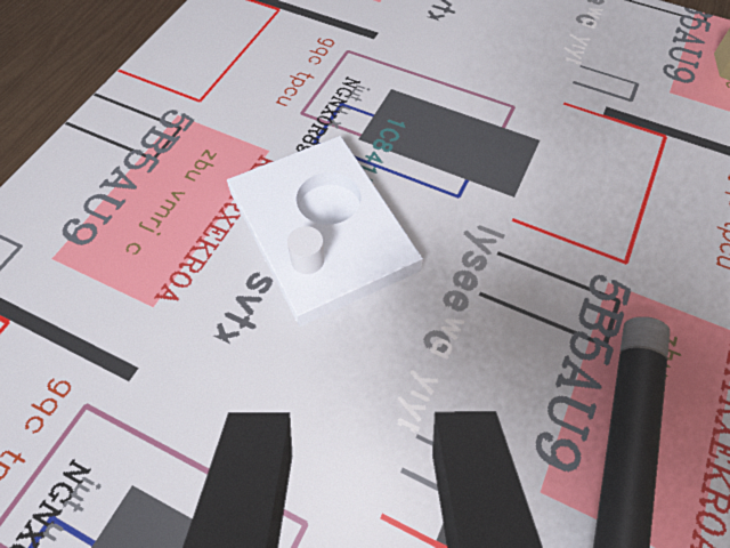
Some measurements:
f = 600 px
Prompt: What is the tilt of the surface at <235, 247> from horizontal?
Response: about 0°

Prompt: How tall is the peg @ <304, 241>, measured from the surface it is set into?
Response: about 14 millimeters

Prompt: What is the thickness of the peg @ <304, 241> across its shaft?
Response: about 14 millimeters

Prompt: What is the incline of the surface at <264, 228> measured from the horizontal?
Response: about 0°

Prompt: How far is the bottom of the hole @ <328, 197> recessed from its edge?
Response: about 9 millimeters

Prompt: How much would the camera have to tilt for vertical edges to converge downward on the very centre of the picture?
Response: about 30°

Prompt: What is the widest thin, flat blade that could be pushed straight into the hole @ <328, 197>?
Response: about 29 millimeters

